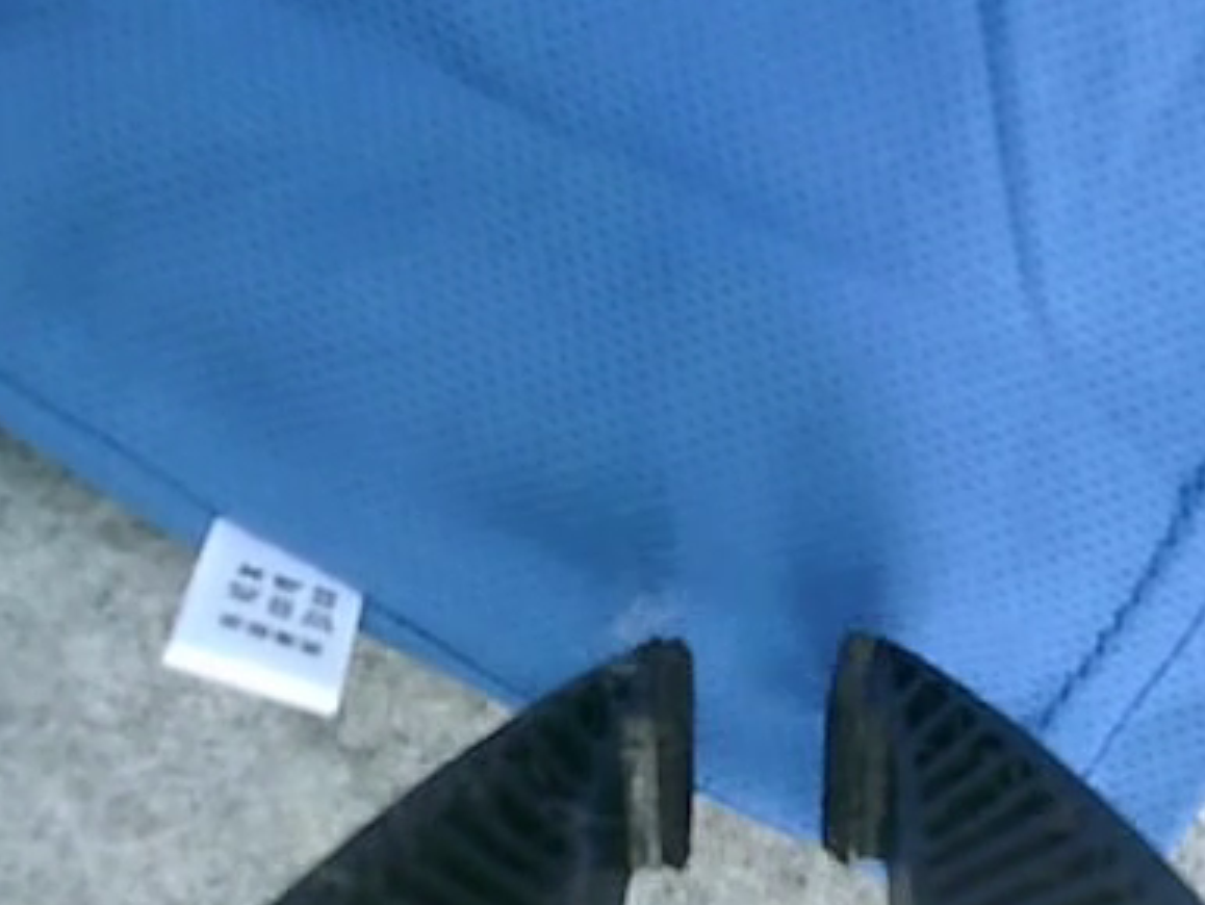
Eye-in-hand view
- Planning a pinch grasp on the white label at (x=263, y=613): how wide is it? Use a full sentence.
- The width of the white label at (x=263, y=613) is 1.7 cm.
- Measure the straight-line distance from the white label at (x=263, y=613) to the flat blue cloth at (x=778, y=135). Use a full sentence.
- Measured point to point, the white label at (x=263, y=613) and the flat blue cloth at (x=778, y=135) are 7.2 cm apart.
